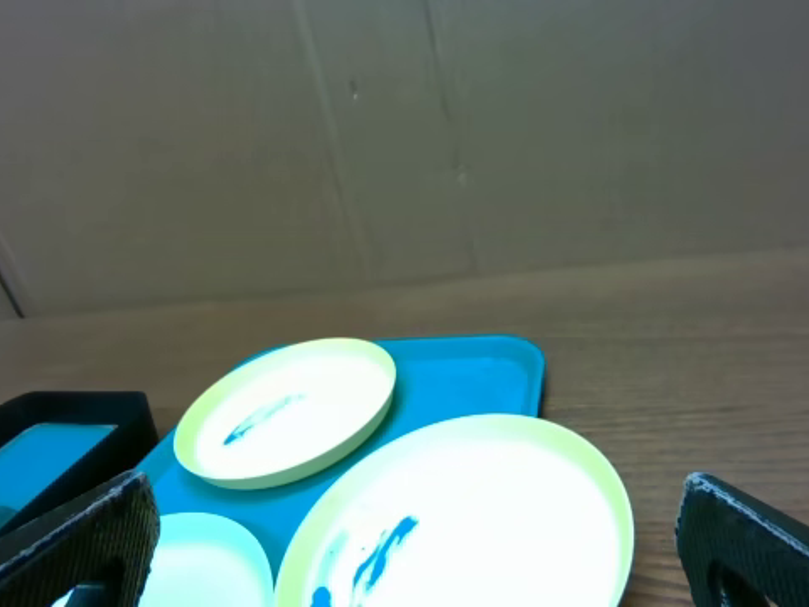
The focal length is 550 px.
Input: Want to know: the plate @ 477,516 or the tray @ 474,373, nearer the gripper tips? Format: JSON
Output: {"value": "plate"}
